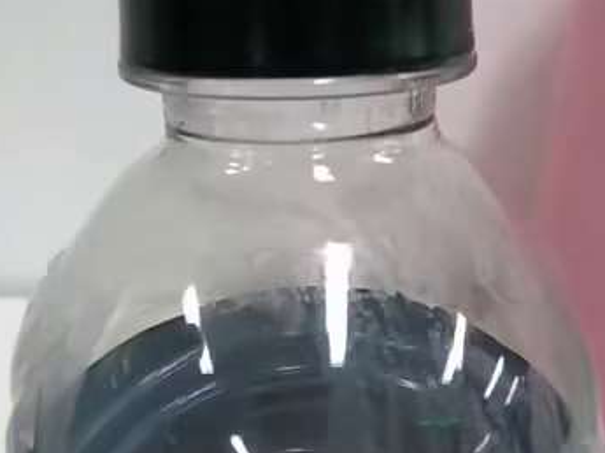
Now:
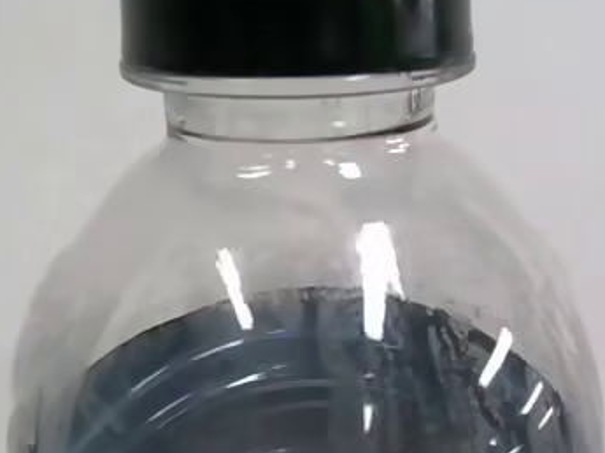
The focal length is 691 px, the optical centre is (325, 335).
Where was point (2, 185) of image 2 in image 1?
out of view
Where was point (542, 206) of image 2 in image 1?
out of view
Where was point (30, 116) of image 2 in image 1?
out of view
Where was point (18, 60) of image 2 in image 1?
out of view
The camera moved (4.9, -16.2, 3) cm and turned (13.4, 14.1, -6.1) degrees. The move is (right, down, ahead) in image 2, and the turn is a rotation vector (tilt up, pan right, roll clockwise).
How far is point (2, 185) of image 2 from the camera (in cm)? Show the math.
Same point in image 1: out of view, so can't triangulate
Estimated depth ≈ 30.9 cm
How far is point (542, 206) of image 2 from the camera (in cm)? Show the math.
Same point in image 1: out of view, so can't triangulate
Estimated depth ≈ 37.4 cm
